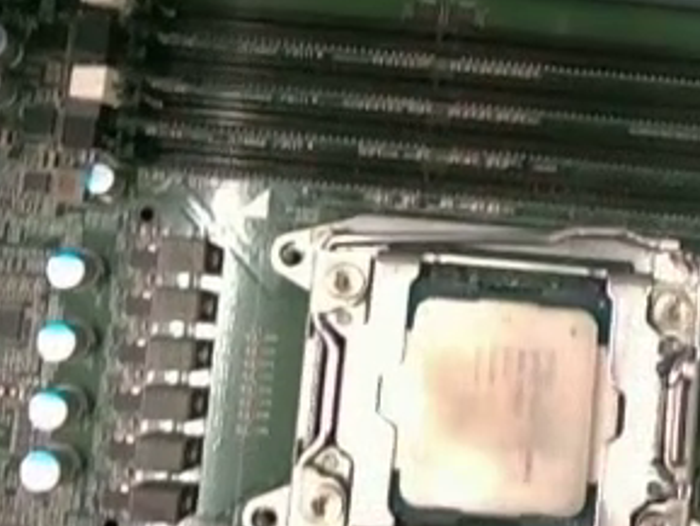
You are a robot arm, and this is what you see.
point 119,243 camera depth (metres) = 0.216
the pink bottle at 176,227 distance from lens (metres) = Not in view.
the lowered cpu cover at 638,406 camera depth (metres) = 0.193
